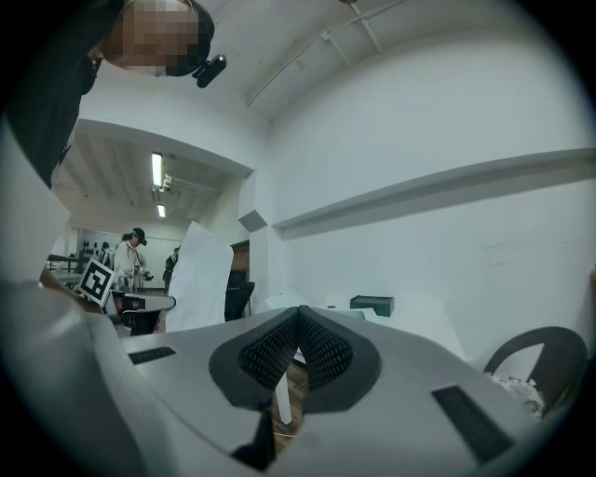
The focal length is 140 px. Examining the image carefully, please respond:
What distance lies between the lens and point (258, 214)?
133.7cm

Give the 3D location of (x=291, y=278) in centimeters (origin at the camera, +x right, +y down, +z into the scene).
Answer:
(-8.0, 38.8, 134.3)

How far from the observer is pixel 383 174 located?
0.715 meters

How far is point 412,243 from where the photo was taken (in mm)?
707

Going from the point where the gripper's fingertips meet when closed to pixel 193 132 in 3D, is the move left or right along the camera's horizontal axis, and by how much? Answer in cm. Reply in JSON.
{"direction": "left", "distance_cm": 101.8}

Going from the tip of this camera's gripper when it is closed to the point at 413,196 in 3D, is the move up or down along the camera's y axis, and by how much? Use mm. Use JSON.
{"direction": "up", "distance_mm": 313}

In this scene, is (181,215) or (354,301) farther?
(181,215)

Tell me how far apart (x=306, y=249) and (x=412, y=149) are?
106.2 centimetres

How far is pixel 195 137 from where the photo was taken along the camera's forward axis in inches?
38.86

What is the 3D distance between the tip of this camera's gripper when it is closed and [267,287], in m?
1.281

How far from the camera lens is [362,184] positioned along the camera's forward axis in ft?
2.623

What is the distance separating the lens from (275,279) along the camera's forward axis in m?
1.339

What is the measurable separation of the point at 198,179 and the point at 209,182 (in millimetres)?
310

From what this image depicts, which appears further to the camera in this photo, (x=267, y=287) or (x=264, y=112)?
(x=264, y=112)

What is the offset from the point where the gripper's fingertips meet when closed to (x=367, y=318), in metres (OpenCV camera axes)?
(0.309, 0.307, 0.445)

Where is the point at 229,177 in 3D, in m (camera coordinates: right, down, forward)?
(-1.627, -1.404, 2.914)

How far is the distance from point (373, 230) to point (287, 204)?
0.763 m

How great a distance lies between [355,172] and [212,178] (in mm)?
3623

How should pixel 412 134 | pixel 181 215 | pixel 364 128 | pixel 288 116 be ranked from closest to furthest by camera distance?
1. pixel 412 134
2. pixel 364 128
3. pixel 288 116
4. pixel 181 215

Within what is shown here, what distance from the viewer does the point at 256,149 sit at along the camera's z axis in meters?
1.511

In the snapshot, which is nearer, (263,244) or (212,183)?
(263,244)

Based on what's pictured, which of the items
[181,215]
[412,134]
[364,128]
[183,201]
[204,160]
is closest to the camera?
[412,134]

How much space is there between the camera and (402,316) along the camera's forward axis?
26.74 inches

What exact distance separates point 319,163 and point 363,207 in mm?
492

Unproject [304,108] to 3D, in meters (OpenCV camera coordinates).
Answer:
(0.055, -1.478, 1.273)

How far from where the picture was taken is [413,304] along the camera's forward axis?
650mm

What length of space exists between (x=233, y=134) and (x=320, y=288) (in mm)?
1842
